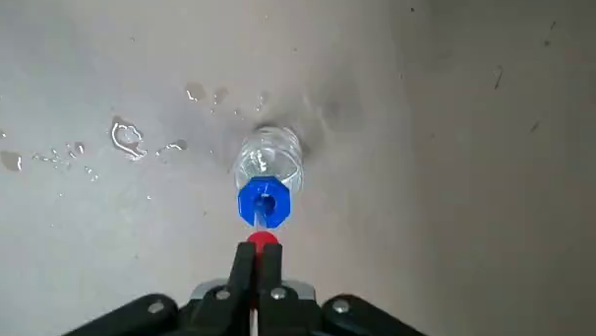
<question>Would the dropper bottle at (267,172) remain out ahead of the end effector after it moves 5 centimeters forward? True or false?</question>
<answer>true</answer>
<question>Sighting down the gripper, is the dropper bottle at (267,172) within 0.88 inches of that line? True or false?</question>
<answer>true</answer>
